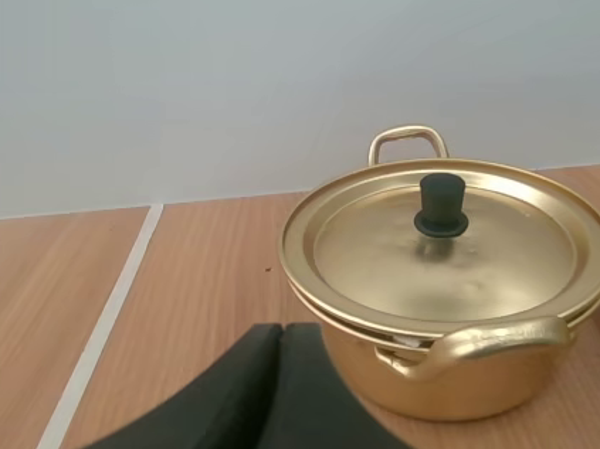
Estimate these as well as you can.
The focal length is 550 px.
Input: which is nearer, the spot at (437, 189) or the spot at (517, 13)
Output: spot at (437, 189)
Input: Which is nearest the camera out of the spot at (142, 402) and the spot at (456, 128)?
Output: spot at (142, 402)
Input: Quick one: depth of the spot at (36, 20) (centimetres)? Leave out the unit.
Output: 43.7
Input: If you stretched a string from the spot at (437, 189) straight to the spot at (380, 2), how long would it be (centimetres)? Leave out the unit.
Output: 21.4
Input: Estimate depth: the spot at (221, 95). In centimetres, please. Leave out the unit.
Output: 46.3
